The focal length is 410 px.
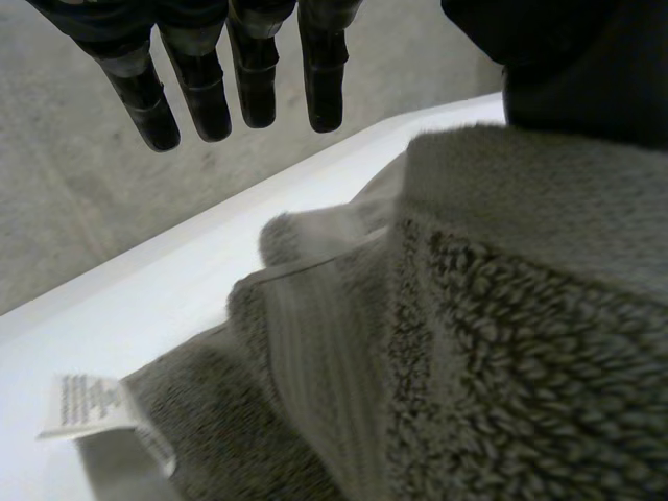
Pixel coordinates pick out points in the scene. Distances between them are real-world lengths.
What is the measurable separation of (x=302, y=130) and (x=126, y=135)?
31.5 cm

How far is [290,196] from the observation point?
1.750ft

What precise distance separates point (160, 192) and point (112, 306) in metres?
0.28

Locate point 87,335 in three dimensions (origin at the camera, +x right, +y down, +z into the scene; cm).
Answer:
(-21.0, 6.9, 34.4)

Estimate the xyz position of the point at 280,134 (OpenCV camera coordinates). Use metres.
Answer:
(-0.101, -0.222, 0.757)

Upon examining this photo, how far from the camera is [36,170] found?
528 mm

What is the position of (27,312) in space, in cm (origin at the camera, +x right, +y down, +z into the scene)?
(-36.5, 7.0, 48.2)

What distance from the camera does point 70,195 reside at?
554mm

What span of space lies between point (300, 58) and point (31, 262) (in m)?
0.56

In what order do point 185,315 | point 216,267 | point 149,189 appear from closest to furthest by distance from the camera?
point 185,315 < point 216,267 < point 149,189

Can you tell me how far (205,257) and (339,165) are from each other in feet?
0.87

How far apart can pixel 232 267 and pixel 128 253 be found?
29.7 cm

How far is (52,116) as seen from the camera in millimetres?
534

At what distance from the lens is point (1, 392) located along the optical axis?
302mm

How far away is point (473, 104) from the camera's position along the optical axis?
2.100 feet

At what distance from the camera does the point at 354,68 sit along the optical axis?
0.86 m

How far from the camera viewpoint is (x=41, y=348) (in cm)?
35.7

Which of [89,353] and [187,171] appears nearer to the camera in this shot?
[89,353]

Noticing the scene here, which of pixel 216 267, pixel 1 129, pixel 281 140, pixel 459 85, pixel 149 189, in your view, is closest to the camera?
pixel 216 267

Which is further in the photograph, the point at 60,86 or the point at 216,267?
the point at 60,86

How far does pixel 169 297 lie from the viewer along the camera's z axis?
35.5 cm

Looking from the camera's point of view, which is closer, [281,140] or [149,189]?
[149,189]

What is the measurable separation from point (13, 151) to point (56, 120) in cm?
6.6
